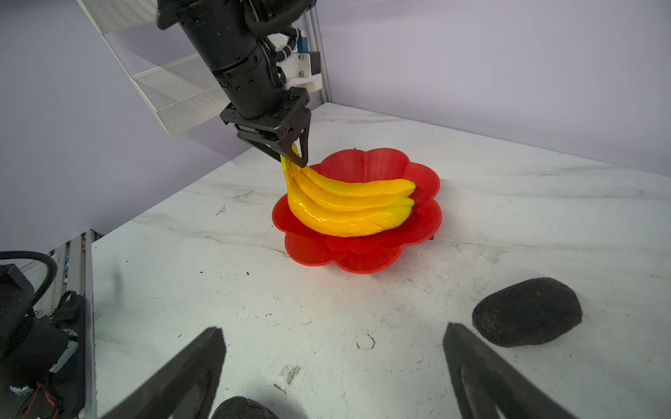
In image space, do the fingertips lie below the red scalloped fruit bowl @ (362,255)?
Yes.

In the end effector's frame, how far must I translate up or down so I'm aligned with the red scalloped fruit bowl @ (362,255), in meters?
It's 0.128 m down in the gripper's frame.

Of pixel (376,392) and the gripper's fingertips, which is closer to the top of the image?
The gripper's fingertips are closer to the top edge than pixel (376,392).

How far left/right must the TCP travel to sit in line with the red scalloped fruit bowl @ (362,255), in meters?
0.048 m right, approximately.

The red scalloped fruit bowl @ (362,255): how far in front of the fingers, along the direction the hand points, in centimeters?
20.7 cm along the approach axis.

